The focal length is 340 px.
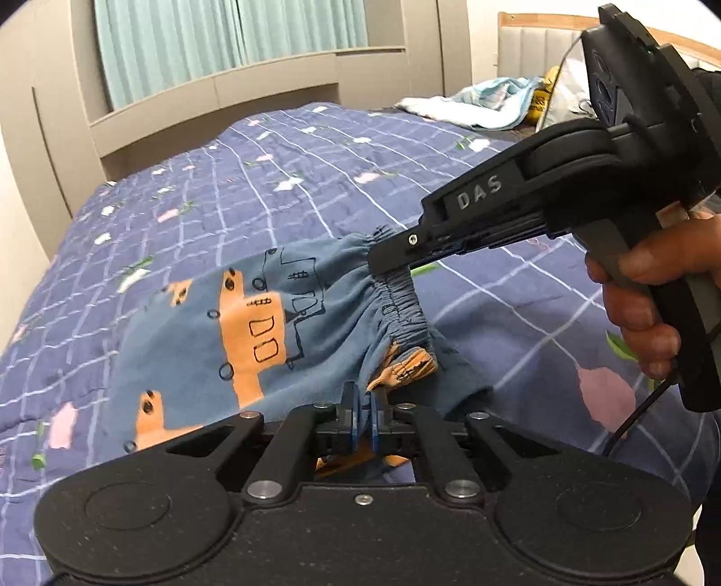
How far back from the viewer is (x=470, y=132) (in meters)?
0.565

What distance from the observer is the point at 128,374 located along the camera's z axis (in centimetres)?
17.2

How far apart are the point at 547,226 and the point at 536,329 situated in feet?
0.321

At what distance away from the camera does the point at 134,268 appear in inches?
14.59

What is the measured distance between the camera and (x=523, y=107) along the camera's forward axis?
2.808 feet

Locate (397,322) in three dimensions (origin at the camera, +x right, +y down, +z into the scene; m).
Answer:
(0.015, 0.006, 0.165)

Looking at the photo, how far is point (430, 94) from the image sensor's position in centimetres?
179.2

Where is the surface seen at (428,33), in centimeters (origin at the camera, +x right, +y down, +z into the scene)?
(38.2, -170.3, 152.8)

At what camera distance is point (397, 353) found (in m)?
0.158

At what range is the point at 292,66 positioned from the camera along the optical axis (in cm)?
138.2

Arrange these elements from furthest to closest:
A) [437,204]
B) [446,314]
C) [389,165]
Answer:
[389,165], [446,314], [437,204]

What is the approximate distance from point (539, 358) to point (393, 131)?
64.9 cm

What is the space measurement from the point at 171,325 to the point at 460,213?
17.5 cm

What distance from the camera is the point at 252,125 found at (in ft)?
3.227

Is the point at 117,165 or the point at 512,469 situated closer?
the point at 512,469

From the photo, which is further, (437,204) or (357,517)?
(437,204)

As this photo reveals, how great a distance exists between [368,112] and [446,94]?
4.478ft

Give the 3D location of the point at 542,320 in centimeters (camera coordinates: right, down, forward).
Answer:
(12.1, 0.6, 21.1)

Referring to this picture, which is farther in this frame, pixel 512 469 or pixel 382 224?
pixel 382 224

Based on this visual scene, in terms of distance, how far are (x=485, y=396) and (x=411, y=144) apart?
0.552 metres

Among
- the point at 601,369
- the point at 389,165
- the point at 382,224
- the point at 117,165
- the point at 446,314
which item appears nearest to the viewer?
the point at 601,369

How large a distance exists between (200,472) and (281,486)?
0.020 metres

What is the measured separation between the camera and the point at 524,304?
225 mm
